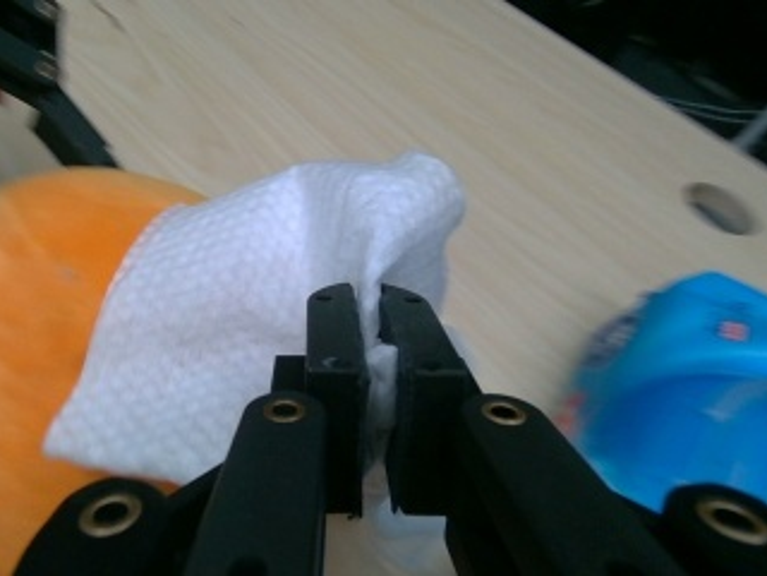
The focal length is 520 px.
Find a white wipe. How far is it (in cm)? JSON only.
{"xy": [351, 222], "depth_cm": 11.4}
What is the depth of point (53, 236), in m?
0.142
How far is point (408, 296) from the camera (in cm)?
10.1
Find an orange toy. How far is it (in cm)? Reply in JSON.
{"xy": [20, 262], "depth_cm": 13.7}
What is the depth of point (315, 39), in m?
0.397
